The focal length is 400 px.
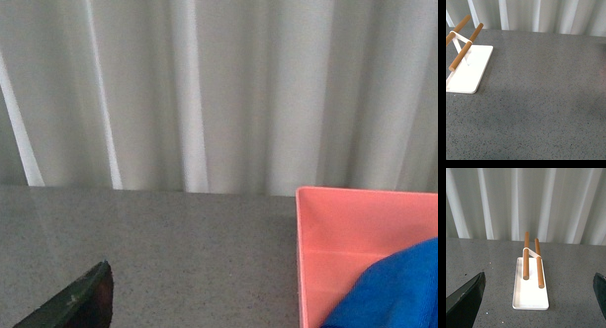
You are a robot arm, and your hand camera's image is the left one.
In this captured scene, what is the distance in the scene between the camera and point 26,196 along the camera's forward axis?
743mm

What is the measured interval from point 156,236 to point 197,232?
6.4cm

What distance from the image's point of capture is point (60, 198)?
2.408 feet

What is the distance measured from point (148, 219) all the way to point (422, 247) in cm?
42.0

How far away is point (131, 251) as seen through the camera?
58.8 centimetres

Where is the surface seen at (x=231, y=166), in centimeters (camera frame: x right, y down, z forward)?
(2.4, 0.5, 72.3)

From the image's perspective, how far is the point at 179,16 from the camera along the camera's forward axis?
0.620 m

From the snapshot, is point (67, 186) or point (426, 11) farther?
point (67, 186)

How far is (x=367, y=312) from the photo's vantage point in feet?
1.309

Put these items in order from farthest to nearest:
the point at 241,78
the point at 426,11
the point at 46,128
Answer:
the point at 46,128 → the point at 241,78 → the point at 426,11

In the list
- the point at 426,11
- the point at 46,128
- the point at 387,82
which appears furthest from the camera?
the point at 46,128

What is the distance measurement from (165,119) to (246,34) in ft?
0.712

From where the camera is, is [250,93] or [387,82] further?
[250,93]

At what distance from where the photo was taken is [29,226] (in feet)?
2.142

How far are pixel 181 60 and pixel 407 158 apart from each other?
40.6 cm

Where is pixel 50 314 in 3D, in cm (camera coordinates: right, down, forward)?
(-3.4, 3.0, 7.8)

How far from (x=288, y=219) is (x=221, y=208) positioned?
118 millimetres

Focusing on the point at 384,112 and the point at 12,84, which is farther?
the point at 12,84

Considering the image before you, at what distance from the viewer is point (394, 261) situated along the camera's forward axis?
45.6 centimetres

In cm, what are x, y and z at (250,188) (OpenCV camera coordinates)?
(6.1, 4.7, 75.7)

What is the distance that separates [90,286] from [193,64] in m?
0.574

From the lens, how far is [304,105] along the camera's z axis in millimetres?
641

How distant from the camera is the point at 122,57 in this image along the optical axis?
0.655 m
